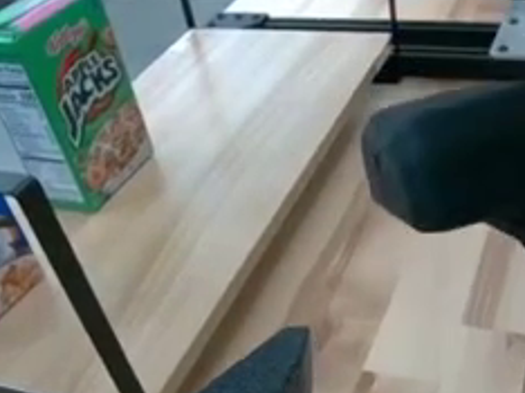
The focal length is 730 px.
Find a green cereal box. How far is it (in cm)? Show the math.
Position in the image: (41, 46)
Edges: (22, 0), (113, 190)
Apparent size = √((113 - 22)² + (190 - 0)²) = 211 px
Real size ≈ 12.5 cm
Distance = focal length × real size / apparent size = 730 × 12.5 / 211 = 43.2 cm
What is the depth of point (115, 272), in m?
0.413
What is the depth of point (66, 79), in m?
0.421
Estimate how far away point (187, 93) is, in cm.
57.2
